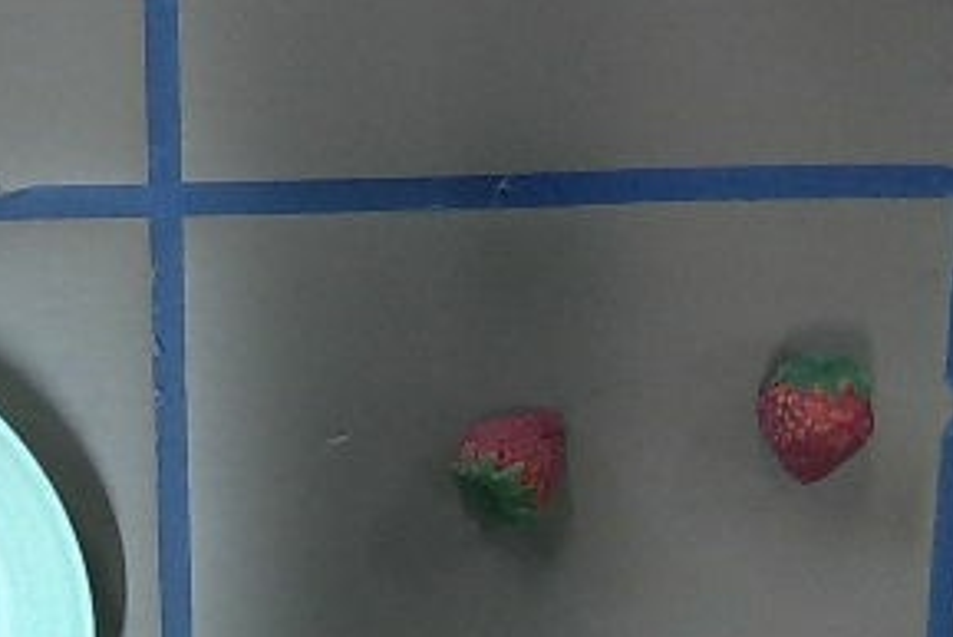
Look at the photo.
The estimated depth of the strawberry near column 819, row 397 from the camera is 17 inches.
